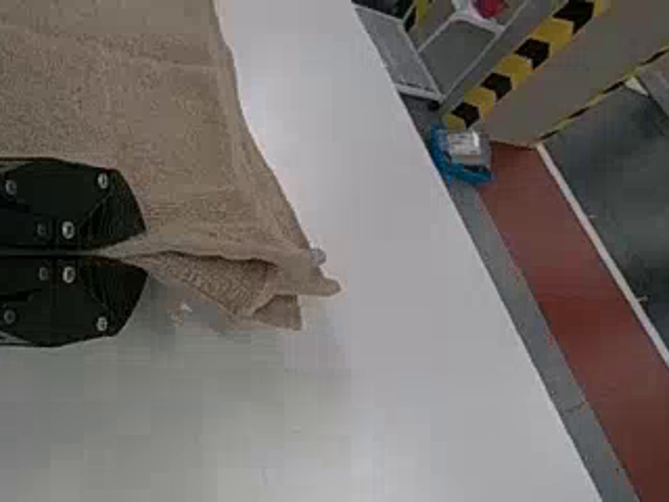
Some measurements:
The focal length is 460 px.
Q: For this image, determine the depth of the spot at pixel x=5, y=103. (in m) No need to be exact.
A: 0.2 metres.
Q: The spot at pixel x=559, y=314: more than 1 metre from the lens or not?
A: Yes.
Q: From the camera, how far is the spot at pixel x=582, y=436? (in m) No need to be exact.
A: 1.7 metres.
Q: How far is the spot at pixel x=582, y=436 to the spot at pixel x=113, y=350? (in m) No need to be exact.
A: 1.9 metres.
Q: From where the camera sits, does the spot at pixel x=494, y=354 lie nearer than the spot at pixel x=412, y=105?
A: Yes.
